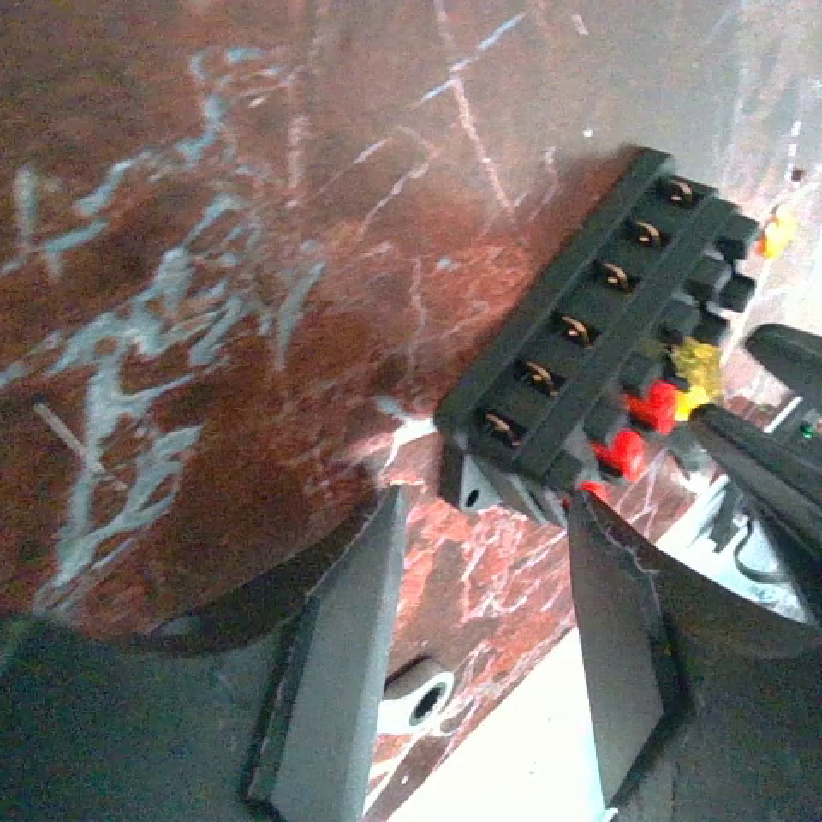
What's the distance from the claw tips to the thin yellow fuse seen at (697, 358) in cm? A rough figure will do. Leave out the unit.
7
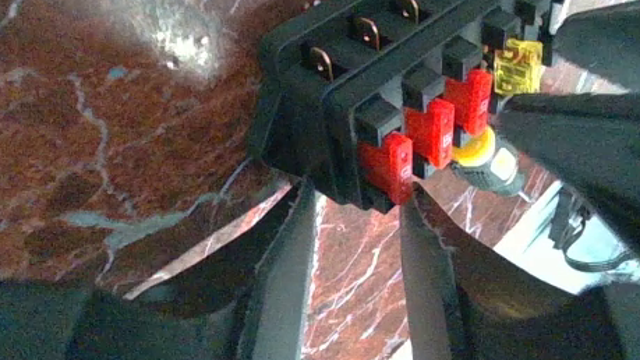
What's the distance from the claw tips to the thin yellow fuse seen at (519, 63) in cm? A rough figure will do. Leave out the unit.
6
